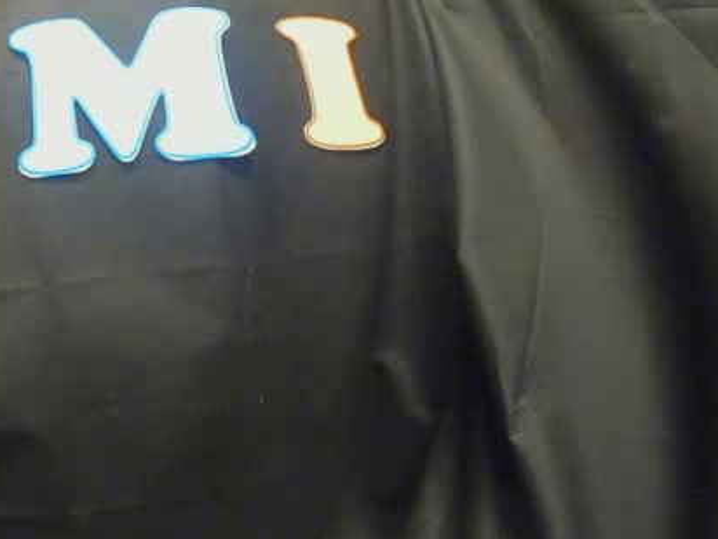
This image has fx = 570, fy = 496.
The point at (525, 93) or the point at (114, 239): which one is farther away from the camera? Answer in JSON.
Answer: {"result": "point at (525, 93)"}
The point at (487, 285) or the point at (408, 13): which one is farther away from the camera? Answer in JSON.
Answer: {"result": "point at (408, 13)"}
The point at (128, 63) or the point at (408, 88): which one is farther away from the camera? Answer in JSON.
Answer: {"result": "point at (408, 88)"}
